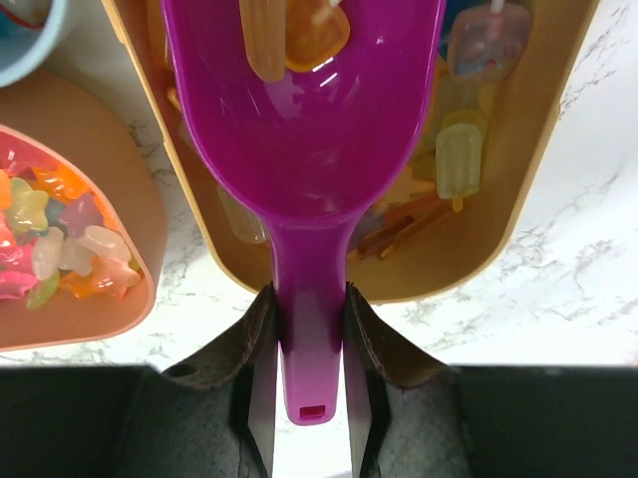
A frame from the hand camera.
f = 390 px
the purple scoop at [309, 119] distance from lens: 105 millimetres.
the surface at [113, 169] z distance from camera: 122 millimetres.
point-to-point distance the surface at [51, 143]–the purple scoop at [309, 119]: 69 millimetres.
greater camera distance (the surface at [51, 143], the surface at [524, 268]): The surface at [524, 268].
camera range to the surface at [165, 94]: 105 millimetres.
